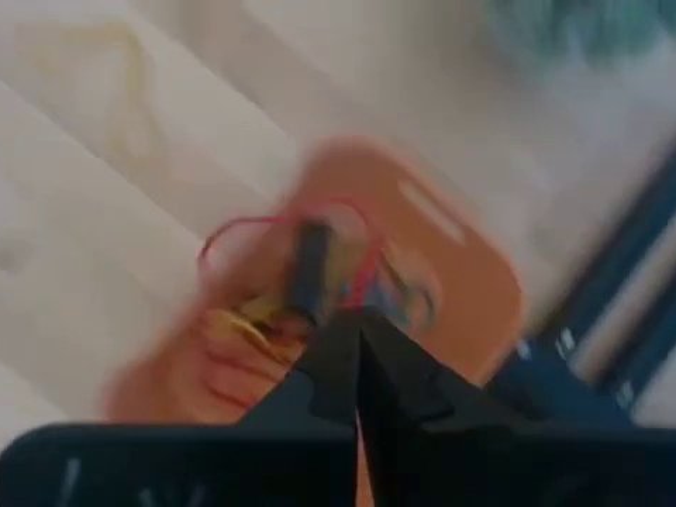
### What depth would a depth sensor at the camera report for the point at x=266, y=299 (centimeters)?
29.9

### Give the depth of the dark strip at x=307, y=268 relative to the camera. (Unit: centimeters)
28.0

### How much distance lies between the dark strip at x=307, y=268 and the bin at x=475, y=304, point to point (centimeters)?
10.3

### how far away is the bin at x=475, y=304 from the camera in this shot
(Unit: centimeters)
28.1

